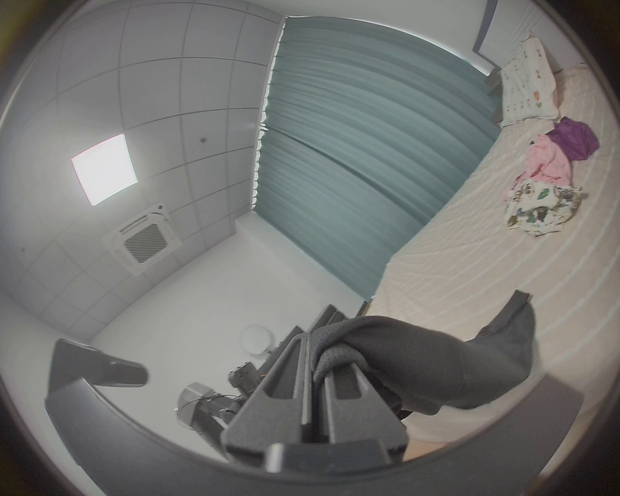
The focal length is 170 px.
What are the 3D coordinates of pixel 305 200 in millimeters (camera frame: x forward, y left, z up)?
(2474, 54, 719)

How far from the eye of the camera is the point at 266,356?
2.25m

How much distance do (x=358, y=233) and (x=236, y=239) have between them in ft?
8.00

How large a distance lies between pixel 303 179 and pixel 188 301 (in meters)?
2.72

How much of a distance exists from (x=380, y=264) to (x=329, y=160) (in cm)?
156.7

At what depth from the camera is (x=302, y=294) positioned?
116.75 inches

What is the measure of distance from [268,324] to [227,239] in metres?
1.90

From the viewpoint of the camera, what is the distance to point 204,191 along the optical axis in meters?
2.17

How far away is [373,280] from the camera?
8.363 feet

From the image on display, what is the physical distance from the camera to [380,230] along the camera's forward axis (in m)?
2.02

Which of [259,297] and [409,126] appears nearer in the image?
[409,126]

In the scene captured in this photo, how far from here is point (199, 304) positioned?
241.7cm

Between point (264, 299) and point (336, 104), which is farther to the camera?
point (264, 299)

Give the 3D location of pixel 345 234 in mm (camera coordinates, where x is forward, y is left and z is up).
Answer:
(2391, -528, 200)

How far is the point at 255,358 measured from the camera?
2183mm

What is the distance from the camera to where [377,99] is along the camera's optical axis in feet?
4.01

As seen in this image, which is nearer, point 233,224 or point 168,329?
point 168,329

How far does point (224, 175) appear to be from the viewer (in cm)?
228.3

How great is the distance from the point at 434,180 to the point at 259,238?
2.82m

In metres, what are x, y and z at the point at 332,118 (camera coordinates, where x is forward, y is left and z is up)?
(1.575, -0.263, 1.452)

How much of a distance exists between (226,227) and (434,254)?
3308 millimetres

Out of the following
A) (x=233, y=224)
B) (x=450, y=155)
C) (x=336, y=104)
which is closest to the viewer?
(x=450, y=155)

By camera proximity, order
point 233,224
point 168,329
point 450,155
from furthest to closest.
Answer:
point 233,224, point 168,329, point 450,155
